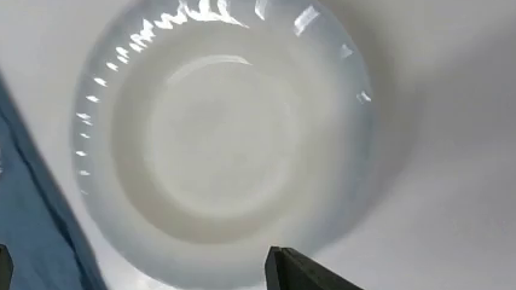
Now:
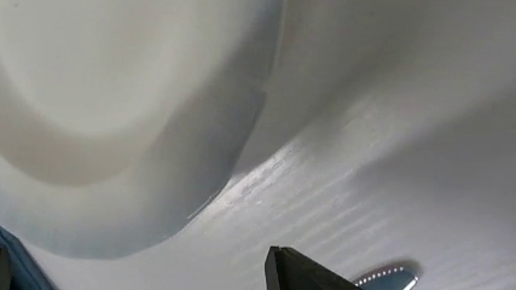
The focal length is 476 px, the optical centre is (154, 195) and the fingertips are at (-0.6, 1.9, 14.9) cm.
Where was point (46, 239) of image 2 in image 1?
[168, 275]
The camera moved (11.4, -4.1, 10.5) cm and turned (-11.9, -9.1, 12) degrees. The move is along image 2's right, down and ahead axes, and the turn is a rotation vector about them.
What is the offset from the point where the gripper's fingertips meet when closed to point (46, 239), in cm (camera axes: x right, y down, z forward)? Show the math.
Match in image 1: (168, 275)
Lens distortion: small
Corrected for the turn = (168, 275) rotated by (11.9, 9.1, -12) degrees = (250, 164)
Parallax in x = 250 - 46 = 204 px
Pixels from centre = 250 - 154 = 96 px
Depth = (focal length * move right - pixels from centre * move ahead) / parallax = (476 * 11.4 - 96 * 10.5) / 204 = (5426.4 - 1008) / 204 = 4418.4 / 204 = 21.7 cm
Right of the camera = (x - centre x) * depth / focal length = (46 - 154) * 21.7 / 476 = -4.9 cm
Down from the camera = (y - centre y) * depth / focal length = (239 - 195) * 21.7 / 476 = 2.0 cm
Offset = (right, down, depth) - fingertips = (-4.9, 2.0, 21.7) - (-0.6, 1.9, 14.9) = (-4.3, 0.1, 6.8) cm
Would the fingertips close on that exact spot? no
